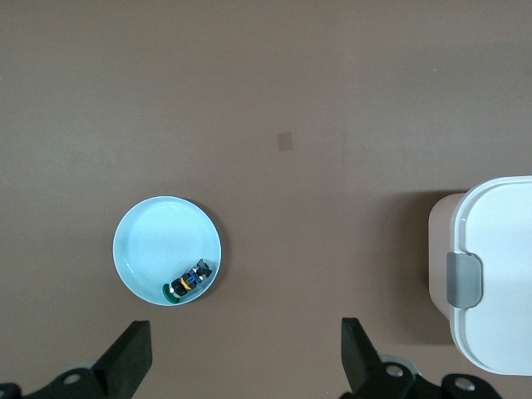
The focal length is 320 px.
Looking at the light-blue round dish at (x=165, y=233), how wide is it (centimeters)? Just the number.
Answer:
18.4
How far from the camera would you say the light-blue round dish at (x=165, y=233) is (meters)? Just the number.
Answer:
0.550
